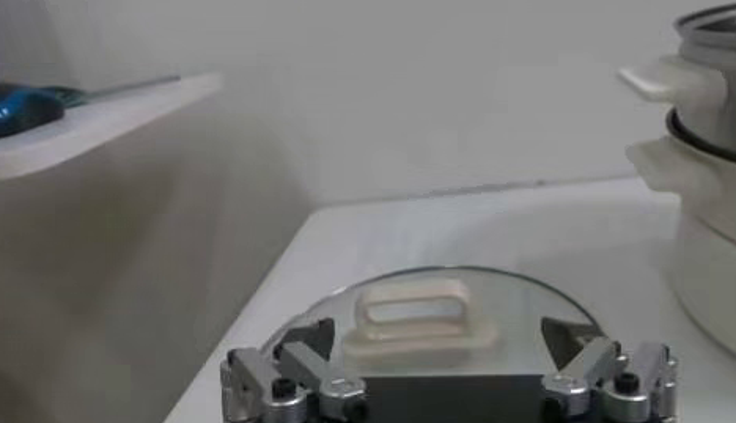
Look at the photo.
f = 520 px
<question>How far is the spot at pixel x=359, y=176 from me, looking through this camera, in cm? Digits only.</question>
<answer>72.8</answer>
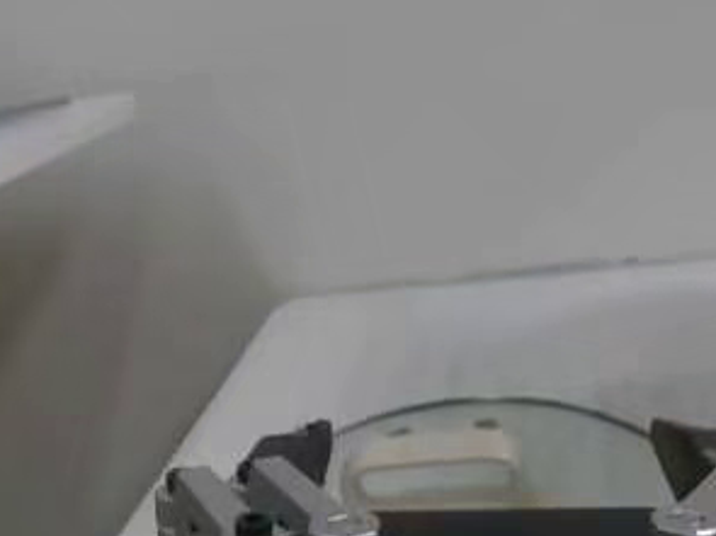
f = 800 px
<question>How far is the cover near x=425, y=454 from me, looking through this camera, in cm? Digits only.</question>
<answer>36.4</answer>
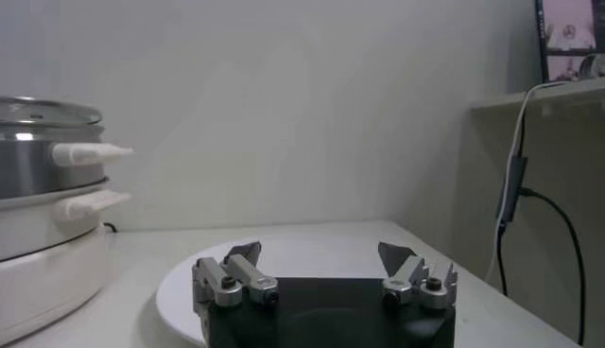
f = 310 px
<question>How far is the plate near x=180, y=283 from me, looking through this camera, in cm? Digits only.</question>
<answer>39.2</answer>
